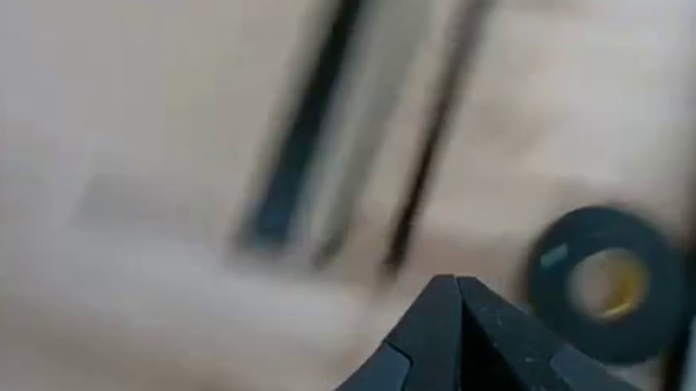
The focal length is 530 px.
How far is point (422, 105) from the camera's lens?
290 millimetres

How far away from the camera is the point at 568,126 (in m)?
0.273

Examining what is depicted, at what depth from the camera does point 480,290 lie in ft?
0.311

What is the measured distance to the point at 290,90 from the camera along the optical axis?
30.6cm

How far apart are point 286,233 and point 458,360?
0.227m

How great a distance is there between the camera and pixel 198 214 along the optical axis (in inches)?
11.96

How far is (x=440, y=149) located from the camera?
0.284m

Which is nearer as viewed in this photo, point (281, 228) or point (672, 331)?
point (672, 331)

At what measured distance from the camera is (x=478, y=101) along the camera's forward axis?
28.4cm

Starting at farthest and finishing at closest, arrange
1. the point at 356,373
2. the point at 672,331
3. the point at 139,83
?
the point at 139,83, the point at 672,331, the point at 356,373

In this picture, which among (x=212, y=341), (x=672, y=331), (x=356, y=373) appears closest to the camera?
(x=356, y=373)

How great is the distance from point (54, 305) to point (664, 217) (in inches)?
13.12

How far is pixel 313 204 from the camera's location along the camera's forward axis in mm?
293

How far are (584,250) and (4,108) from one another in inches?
13.33

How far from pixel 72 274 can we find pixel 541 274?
0.255 m

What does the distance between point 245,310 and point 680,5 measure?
0.289 meters

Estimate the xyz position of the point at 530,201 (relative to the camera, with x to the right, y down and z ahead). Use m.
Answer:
(0.097, 0.003, 0.271)

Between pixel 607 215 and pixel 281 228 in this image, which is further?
pixel 281 228

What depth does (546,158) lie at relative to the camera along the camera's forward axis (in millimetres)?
273

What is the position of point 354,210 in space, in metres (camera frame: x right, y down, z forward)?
(0.004, 0.008, 0.288)

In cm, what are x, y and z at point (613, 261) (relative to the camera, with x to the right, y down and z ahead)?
(12.8, 3.2, 24.2)

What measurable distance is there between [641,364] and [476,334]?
210 millimetres

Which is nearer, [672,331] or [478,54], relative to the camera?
[672,331]
